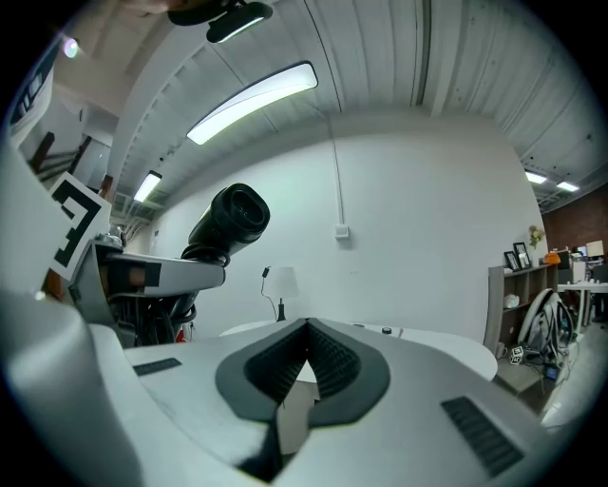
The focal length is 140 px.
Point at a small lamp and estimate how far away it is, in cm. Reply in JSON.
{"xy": [281, 284], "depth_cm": 76.0}
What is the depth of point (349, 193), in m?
0.957
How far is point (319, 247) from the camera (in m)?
0.965
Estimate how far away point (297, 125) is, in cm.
129.7
